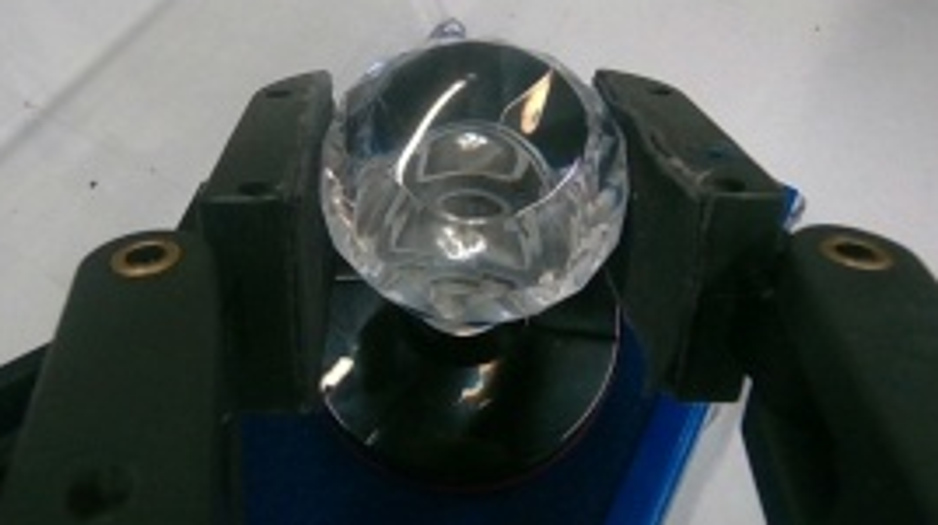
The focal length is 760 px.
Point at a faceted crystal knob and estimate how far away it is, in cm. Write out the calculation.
Position in the image: (470, 159)
Opposite edges: (431, 45), (516, 316)
Apparent span = √((516 − 431)² + (316 − 45)²) = 284 px
Real span ≈ 3.1 cm
Distance = focal length × real span ÷ apparent span = 760 × 3.1 ÷ 284 = 8.3 cm
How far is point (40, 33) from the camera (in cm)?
19.2
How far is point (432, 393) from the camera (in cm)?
10.8
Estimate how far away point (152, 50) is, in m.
0.19
